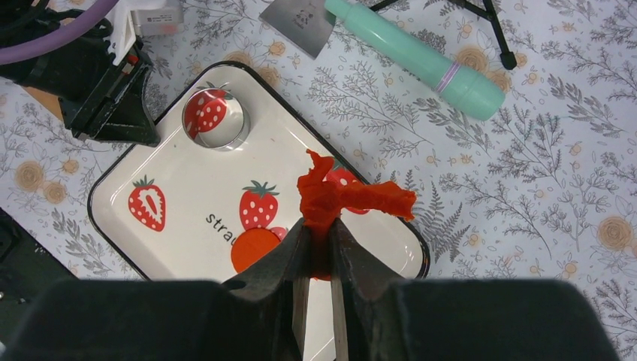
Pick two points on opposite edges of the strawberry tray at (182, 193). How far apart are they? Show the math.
True size ≈ 27.5 cm
Edges: (132, 265), (290, 107)
Size in the image = √((290 − 132)² + (265 − 107)²) = 223 px
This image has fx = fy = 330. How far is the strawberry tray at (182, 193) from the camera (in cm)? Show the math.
Distance from the camera = focal length × true size ÷ size in the image = 330 × 27.5 ÷ 223 = 40.7 cm
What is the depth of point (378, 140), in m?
0.394
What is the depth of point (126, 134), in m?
0.342
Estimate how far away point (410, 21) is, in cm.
39.8
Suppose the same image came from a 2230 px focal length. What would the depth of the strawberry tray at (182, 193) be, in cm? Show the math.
Distance from the camera = focal length × true size ÷ size in the image = 2230 × 27.5 ÷ 223 = 275.0 cm
